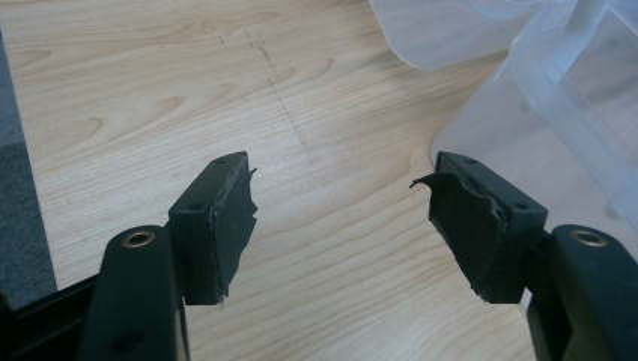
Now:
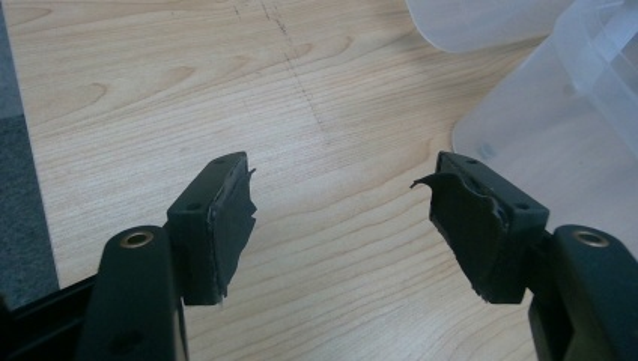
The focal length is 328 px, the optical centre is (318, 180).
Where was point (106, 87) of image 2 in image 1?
[101, 121]
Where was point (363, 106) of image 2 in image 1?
[344, 124]
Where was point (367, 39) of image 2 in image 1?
[348, 60]
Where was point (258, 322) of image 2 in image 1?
[247, 336]
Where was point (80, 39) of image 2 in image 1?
[77, 77]
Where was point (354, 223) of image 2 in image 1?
[337, 237]
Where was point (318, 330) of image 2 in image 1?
[304, 341]
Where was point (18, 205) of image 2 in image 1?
[28, 227]
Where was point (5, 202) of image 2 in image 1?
[15, 225]
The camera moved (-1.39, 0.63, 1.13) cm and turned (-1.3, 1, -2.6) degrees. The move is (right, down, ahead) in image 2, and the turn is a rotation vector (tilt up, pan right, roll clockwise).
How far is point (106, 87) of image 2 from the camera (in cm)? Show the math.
Same point in image 1: (101, 121)
Lens distortion: small
Corrected for the turn = (101, 121) rotated by (1.3, -1, 2.6) degrees = (95, 102)
Shift in y = 102 - 87 = 15 px
Pixels from centre = 102 - 180 = -78 px
Depth = (focal length * move down - pixels from centre * move ahead) / shift = (328 * 0.63 - (-78) * 1.13) / 15 = (206.64 - (-88.14)) / 15 = 294.78 / 15 = 19.7 cm
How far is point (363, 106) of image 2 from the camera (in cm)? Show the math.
Same point in image 1: (344, 124)
Lens distortion: small
Corrected for the turn = (344, 124) rotated by (1.3, -1, 2.6) degrees = (341, 118)
Shift in x = 341 - 363 = -22 px
Pixels from centre = 341 - 318 = 23 px
Depth = (focal length * move right - pixels from centre * move ahead) / shift = (328 * (-1.39) - 23 * 1.13) / (-22) = (-455.92 - 25.99) / (-22) = -481.91 / (-22) = 21.9 cm
